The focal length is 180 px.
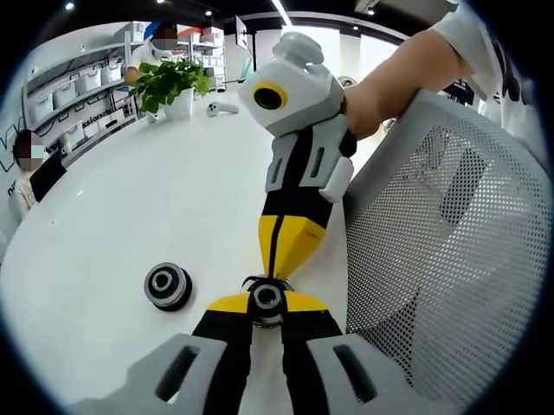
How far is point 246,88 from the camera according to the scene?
120mm

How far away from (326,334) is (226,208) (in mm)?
184

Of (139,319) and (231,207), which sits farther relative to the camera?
(231,207)

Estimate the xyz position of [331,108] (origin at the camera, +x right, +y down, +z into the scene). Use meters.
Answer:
(0.042, -0.076, 0.116)

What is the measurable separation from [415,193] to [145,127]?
0.952m

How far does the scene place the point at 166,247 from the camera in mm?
172

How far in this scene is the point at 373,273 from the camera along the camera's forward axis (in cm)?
15.6

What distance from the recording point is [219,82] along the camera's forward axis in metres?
3.428

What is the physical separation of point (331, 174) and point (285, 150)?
6.2 cm

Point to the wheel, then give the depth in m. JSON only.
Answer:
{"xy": [266, 296], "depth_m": 0.124}

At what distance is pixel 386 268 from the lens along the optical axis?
0.479 ft

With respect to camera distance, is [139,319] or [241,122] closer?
[139,319]

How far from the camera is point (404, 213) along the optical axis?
0.503ft

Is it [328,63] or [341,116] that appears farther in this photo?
[328,63]

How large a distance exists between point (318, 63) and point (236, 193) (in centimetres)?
18.5

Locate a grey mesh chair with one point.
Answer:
(449,250)

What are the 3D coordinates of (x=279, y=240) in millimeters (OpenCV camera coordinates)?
(3, 21, 124)

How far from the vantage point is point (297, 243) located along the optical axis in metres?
0.116

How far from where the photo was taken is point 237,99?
2.931 feet
